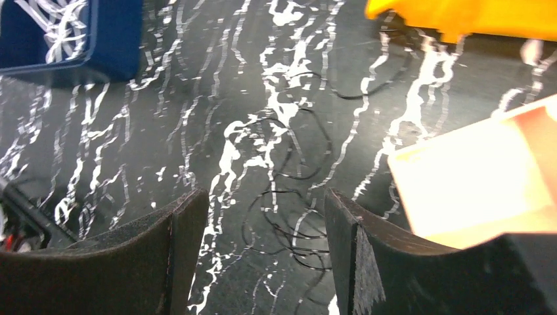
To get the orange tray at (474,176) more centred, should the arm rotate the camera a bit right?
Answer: Yes
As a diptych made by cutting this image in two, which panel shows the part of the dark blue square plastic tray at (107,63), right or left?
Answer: Left
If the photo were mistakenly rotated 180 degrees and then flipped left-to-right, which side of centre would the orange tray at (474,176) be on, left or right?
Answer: Right
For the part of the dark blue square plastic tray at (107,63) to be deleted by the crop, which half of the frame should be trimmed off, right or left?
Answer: Left
